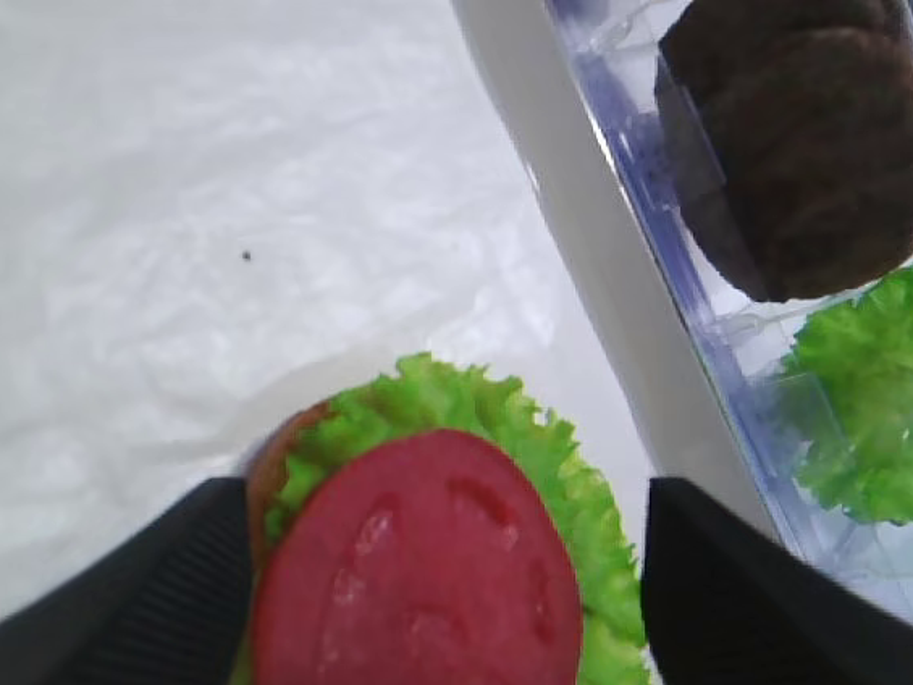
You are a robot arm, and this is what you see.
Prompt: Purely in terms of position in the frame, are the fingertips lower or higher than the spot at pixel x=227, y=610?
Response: higher

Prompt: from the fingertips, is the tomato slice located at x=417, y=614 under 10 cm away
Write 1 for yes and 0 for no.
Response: 1

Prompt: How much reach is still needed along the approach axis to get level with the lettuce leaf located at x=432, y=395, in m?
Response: 0.066 m

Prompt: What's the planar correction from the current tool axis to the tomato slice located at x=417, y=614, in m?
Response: left 0.007 m; down 0.040 m

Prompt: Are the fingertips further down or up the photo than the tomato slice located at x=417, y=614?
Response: up

